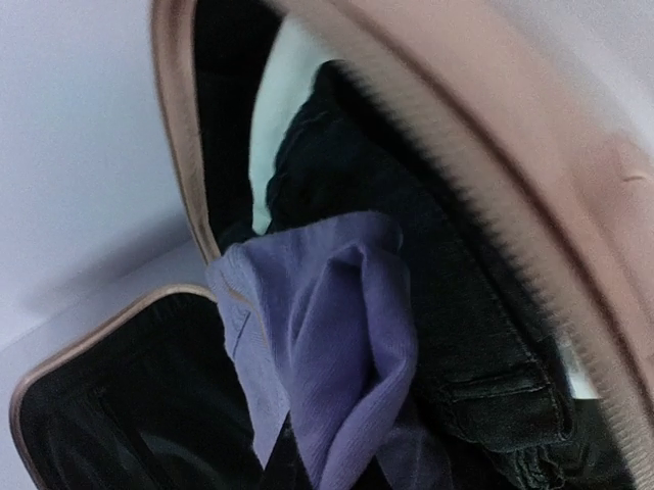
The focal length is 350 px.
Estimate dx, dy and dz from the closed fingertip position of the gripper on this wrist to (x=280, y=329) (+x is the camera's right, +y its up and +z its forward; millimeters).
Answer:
(-12, 26, 9)

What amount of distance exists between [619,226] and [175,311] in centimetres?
46.7

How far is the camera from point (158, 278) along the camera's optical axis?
21.86 inches

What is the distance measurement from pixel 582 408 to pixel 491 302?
9.5 cm

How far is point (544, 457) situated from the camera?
4.96 inches

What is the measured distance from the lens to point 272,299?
0.106 metres

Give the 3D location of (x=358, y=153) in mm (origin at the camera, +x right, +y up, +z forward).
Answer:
(14, 33, 123)

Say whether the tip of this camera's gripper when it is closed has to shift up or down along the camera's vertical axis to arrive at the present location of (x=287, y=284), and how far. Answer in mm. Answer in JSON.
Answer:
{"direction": "up", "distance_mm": 39}

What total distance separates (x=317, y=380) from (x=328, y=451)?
2.0 centimetres

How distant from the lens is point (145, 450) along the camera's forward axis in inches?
14.21

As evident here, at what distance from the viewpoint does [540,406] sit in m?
0.112

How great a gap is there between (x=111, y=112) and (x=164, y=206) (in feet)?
0.645

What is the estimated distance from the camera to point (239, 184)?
291 mm

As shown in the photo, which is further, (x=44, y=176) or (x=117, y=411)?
(x=117, y=411)

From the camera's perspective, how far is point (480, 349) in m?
0.128

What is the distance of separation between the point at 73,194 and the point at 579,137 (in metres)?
0.453

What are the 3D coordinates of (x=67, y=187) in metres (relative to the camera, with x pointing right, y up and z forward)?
(-0.291, 0.068, 0.331)

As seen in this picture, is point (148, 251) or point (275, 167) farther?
point (148, 251)

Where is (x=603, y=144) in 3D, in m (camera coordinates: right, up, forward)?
(0.056, 0.020, 0.052)

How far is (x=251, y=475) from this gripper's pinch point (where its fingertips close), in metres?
0.384

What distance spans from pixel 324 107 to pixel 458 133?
87mm

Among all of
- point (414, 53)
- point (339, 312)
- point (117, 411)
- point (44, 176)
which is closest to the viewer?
point (414, 53)

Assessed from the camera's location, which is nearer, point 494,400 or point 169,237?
point 494,400

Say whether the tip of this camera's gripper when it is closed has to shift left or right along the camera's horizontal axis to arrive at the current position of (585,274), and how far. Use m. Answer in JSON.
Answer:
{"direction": "right", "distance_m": 0.036}

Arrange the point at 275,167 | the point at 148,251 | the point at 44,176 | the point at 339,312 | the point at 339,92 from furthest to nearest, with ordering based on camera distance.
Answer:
the point at 148,251 > the point at 44,176 > the point at 275,167 > the point at 339,92 > the point at 339,312

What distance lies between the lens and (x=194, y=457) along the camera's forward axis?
373mm

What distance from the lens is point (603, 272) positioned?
1.56 inches
